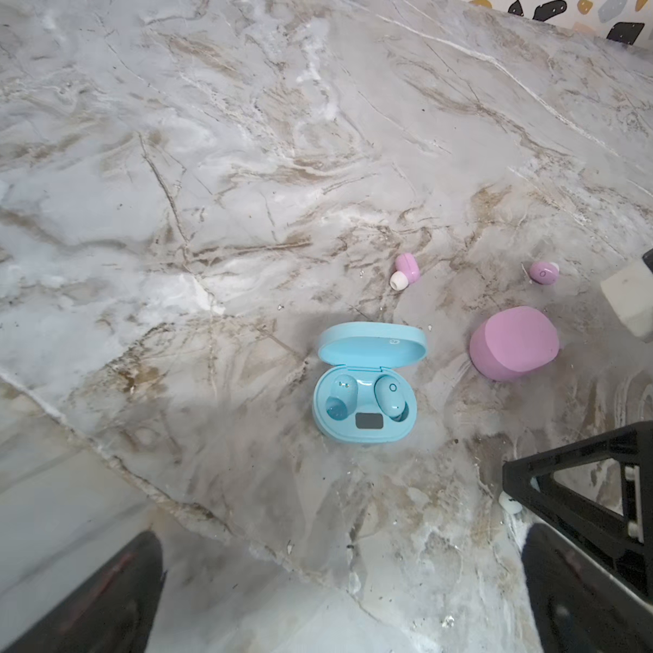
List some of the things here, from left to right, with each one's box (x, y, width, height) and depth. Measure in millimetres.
- light blue earbud case: [312, 322, 115, 121], 201 mm
- light blue earbud: [374, 375, 32, 46], 199 mm
- pink earbud: [396, 253, 25, 31], 254 mm
- pink earbud: [528, 261, 31, 24], 290 mm

